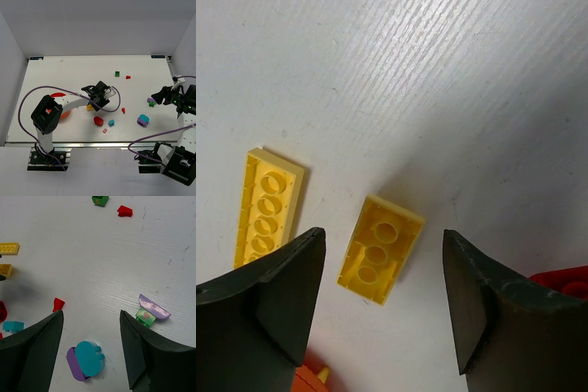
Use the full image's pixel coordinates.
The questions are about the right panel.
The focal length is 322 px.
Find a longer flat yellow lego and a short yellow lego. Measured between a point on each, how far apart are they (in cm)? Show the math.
Longer flat yellow lego: pixel (268, 208), depth ≈ 19.8 cm
Short yellow lego: pixel (379, 260), depth ≈ 17.7 cm
Offset in the image plane ≈ 7.6 cm
Depth offset = 19.8 - 17.7 = 2.1 cm
Straight-line distance = √(offset in the image plane² + depth offset²) = √(7.6² + 2.1²) = 7.9 cm
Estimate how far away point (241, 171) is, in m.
0.20
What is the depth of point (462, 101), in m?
0.15
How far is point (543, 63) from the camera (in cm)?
13.4
